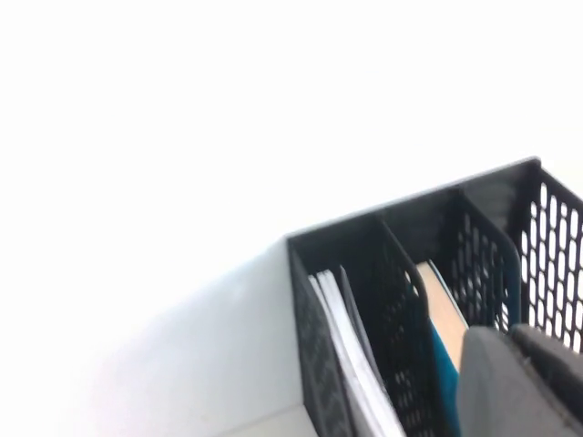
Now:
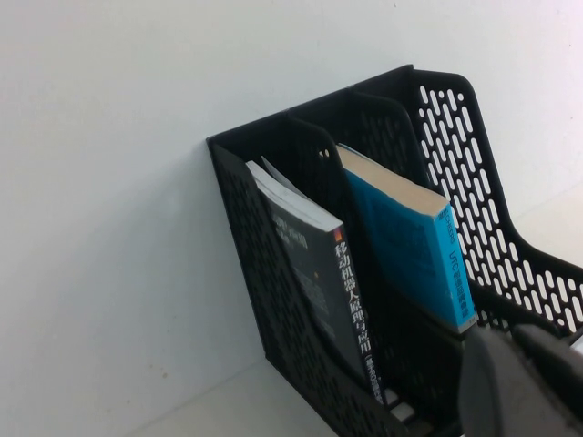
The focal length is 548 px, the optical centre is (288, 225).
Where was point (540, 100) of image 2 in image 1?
out of view
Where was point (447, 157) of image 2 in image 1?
[541, 277]
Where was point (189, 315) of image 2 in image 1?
[236, 375]
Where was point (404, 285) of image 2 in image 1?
out of view
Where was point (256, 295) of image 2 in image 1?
[305, 370]
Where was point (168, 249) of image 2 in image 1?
[228, 326]
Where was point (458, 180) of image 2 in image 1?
[545, 305]
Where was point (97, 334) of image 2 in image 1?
[147, 391]
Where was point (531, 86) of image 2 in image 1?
out of view
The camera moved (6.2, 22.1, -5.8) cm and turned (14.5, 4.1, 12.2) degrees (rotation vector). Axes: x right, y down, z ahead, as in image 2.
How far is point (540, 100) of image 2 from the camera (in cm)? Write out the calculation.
Match in image 1: out of view, so can't triangulate
Estimated depth ≈ 77.9 cm
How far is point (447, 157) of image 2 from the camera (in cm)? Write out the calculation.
Match in image 1: (541, 277)
Lens distortion: small
With the camera's turn undone = (541, 277) rotated by (-14.5, -4.1, -12.2) degrees = (525, 366)
Parallax in y = 366 − 157 = 209 px
Pixels from centre = 366 − 225 = 141 px
Depth = (focal length × move down − pixels from centre × move ahead) / parallax = (548 × 22.1 − 141 × (-5.8)) / 209 = (12110.8 − (-817.8)) / 209 = 12928.6 / 209 = 61.9 cm
